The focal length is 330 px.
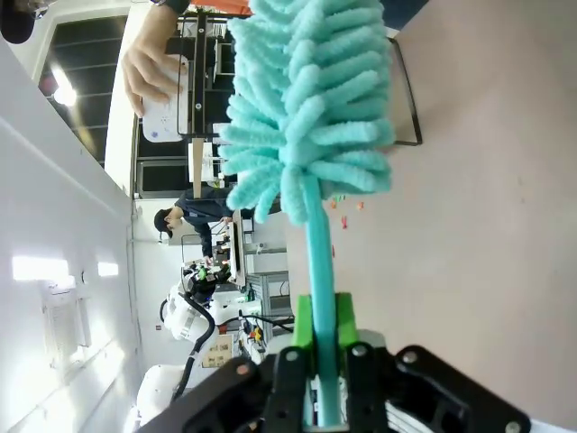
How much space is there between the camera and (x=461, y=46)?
1.138 ft

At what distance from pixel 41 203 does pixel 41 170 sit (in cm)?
30.2

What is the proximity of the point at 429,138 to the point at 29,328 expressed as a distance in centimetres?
288.0

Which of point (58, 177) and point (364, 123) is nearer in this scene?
point (364, 123)

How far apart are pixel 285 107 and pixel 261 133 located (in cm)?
1.5

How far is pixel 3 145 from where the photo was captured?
5.774 feet

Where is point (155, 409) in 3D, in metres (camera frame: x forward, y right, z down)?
(0.864, -0.393, 0.573)

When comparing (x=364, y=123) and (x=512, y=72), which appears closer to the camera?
(x=364, y=123)

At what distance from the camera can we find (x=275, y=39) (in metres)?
0.124

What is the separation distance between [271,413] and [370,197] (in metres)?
0.586

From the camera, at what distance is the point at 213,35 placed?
0.401 metres

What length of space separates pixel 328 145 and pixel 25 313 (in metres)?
2.853

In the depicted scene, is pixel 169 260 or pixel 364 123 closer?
pixel 364 123

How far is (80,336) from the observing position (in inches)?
119.87

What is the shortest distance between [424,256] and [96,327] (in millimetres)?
4203

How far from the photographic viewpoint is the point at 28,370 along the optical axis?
71.06 inches

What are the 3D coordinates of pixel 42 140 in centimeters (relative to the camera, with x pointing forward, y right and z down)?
(244.8, -224.9, -80.3)

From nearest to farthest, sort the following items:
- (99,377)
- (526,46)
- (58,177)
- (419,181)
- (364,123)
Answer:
1. (364,123)
2. (526,46)
3. (419,181)
4. (58,177)
5. (99,377)

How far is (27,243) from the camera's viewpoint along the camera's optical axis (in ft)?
7.088

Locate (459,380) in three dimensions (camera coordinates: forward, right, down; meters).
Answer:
(0.081, 0.053, 0.046)

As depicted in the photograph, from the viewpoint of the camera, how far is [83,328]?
3119 mm

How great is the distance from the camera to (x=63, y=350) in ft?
8.317

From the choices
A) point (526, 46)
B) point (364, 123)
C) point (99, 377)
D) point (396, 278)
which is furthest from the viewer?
point (99, 377)
